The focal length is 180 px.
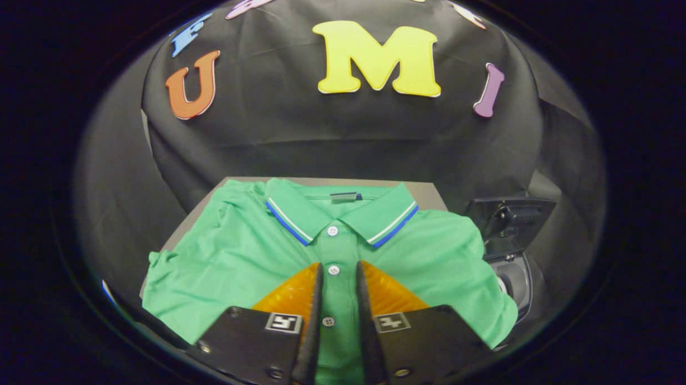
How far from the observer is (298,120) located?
19.43 inches

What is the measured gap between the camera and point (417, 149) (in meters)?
0.580

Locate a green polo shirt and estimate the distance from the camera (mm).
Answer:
[249,256], 136 mm

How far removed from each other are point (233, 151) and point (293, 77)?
367mm

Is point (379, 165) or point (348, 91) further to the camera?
point (379, 165)

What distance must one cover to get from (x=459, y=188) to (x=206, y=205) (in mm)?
914

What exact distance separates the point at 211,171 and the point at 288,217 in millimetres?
677

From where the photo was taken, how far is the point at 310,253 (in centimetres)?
14.7

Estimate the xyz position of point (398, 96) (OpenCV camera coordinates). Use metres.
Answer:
(0.164, -0.326, 0.439)

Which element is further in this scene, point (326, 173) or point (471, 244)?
point (326, 173)

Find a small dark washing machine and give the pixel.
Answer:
[516,284]

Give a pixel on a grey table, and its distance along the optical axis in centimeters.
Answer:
[430, 195], 24.2 centimeters

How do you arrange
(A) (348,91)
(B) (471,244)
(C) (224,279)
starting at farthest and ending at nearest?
(A) (348,91) → (B) (471,244) → (C) (224,279)

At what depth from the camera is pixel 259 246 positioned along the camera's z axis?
0.146 meters

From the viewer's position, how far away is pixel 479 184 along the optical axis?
69.0cm

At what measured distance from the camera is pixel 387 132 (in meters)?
0.532

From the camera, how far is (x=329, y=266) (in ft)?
0.441

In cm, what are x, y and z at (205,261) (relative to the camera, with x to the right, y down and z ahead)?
(-13.8, 7.8, 12.5)

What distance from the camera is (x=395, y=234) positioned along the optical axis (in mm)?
158

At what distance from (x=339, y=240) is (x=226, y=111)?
1.955ft
